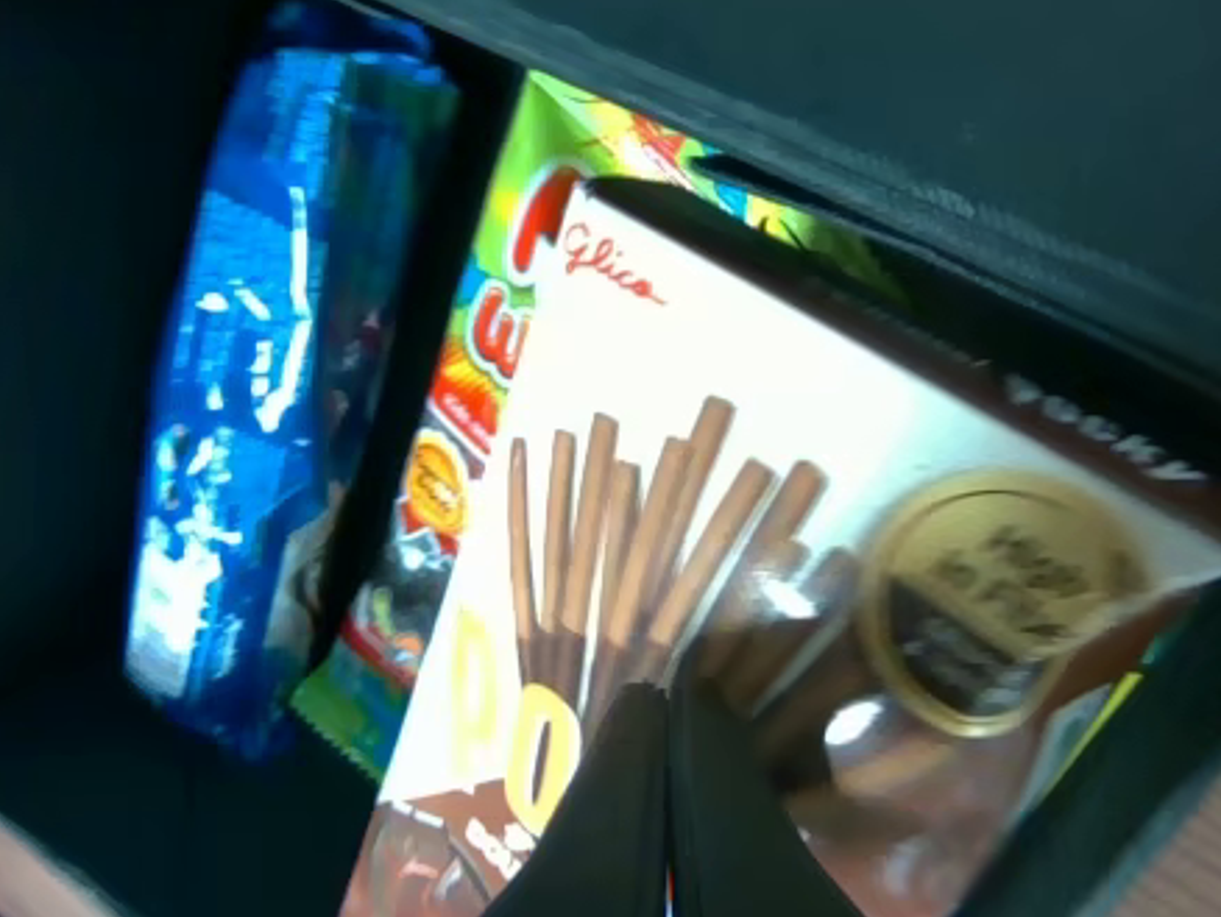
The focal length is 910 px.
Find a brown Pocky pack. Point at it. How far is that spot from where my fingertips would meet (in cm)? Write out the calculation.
Where the fingertips would meet: pixel (653, 748), depth: about 9.5 cm
Brown Pocky pack: pixel (784, 528), depth: about 9.4 cm
Forward = object depth - fingertip depth = 9.4 - 9.5 = -0.1 cm
Right of the fingertips: about 1.4 cm
Down from the fingertips: about -2.3 cm
Distance = sqrt(forward^2 + right^2 + down^2) = sqrt((-0.1)^2 + 1.4^2 + (-2.3)^2) = 2.7 cm
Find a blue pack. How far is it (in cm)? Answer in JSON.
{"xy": [338, 115], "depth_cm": 15.8}
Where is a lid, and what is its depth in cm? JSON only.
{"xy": [1205, 118], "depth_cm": 8.4}
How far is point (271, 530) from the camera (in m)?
0.192
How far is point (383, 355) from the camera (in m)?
0.194
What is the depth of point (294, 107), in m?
0.160
